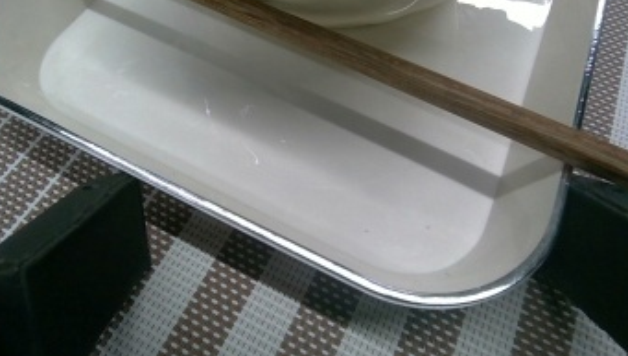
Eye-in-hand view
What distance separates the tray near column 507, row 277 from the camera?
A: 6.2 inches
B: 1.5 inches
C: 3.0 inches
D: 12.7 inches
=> C
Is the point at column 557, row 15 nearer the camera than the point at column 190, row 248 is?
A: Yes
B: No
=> B
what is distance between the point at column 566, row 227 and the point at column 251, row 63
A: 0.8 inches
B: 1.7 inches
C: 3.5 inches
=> C
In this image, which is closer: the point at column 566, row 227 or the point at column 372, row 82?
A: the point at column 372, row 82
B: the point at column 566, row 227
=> B
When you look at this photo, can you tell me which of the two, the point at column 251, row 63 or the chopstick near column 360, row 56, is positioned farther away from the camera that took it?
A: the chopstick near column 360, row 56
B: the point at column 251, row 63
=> B
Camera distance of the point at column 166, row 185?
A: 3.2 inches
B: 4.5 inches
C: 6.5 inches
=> A
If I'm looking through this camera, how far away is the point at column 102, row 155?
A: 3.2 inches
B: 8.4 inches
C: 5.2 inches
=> A
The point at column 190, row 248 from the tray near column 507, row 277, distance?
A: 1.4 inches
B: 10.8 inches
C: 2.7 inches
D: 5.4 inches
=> C
